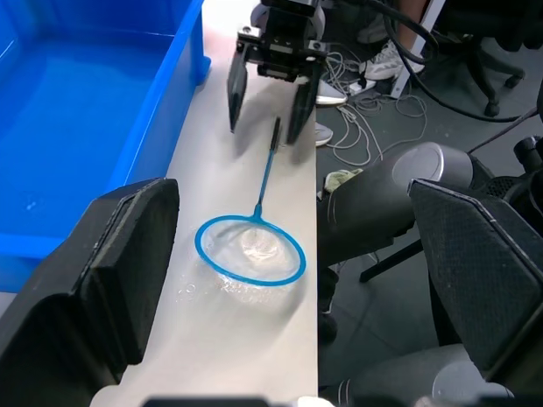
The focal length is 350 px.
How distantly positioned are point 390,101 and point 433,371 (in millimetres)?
1264

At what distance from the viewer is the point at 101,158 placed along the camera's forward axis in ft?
0.837

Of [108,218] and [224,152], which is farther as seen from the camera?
[224,152]

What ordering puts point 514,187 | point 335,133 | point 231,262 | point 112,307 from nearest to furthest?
point 112,307 → point 231,262 → point 514,187 → point 335,133

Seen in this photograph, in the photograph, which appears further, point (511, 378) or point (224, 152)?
point (224, 152)

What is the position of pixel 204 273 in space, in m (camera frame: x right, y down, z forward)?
(-0.048, 0.050, 0.245)

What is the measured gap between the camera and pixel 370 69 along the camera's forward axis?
1.283 meters

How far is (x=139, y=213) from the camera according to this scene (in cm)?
6.9

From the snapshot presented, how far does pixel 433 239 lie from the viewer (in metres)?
0.088

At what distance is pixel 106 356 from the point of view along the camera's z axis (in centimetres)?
6.3

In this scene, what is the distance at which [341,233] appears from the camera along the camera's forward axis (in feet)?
1.548

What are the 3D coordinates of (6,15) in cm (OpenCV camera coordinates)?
(-21.9, -15.6, 27.8)

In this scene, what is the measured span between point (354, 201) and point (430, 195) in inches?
14.03

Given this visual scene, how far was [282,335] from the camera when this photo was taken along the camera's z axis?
0.732 feet

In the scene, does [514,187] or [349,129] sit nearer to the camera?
[514,187]

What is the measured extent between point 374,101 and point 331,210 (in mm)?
1038

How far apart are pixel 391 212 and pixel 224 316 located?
0.842 ft

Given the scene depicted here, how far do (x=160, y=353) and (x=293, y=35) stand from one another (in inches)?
10.21

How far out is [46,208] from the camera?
0.229m

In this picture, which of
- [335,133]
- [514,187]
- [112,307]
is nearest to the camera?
[112,307]

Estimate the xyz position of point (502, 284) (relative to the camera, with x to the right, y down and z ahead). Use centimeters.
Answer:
(4.3, 1.5, 6.3)

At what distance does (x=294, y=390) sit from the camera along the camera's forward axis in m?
0.203

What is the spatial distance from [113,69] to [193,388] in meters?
0.269
